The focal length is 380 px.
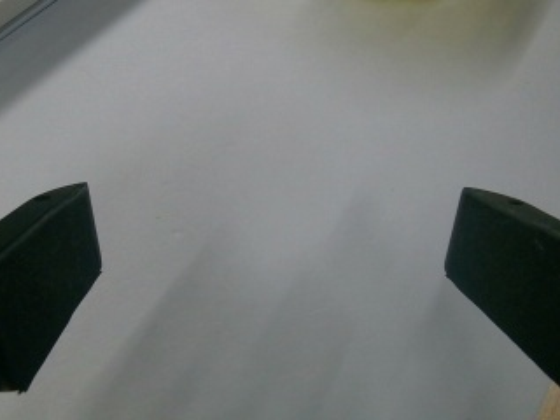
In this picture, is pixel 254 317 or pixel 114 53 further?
pixel 114 53

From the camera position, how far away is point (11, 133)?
15.5cm

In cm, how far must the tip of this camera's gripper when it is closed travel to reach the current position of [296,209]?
3.2

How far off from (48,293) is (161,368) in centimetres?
5.5

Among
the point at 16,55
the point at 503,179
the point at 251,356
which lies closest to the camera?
the point at 251,356

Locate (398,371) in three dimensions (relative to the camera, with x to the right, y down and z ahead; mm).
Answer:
(36, 49, 119)

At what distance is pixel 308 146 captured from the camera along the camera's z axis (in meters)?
0.157

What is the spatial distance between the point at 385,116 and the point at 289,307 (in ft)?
0.301

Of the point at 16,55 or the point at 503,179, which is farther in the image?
the point at 16,55

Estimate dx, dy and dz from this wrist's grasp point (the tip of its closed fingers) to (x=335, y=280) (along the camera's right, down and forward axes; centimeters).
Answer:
(1.8, 2.2, 1.9)

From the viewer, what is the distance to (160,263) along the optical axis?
13.1cm

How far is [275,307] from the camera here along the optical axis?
0.126 m

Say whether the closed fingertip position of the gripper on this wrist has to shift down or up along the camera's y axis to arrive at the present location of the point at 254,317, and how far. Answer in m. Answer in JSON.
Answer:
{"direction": "down", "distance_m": 0.033}

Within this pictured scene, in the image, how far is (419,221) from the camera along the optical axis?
143mm

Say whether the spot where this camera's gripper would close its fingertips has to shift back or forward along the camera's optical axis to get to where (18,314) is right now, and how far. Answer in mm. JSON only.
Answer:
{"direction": "back", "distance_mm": 47}

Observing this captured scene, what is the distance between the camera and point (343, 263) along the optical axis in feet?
0.441

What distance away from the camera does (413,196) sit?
14.8 centimetres

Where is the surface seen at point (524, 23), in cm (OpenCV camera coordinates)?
(11.9, -9.1, 19.6)

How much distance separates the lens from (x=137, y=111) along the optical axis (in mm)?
163

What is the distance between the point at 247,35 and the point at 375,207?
107 mm

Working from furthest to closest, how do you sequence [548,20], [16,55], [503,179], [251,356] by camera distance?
[548,20] > [16,55] > [503,179] > [251,356]

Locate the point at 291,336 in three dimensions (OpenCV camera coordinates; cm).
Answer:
(0.3, 4.1, 12.2)

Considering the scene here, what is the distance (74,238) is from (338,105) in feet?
0.403

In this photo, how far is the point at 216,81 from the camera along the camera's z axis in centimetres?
17.2

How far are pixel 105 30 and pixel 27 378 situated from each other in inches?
6.94

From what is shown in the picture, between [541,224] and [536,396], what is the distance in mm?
76

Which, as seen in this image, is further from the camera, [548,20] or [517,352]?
[548,20]
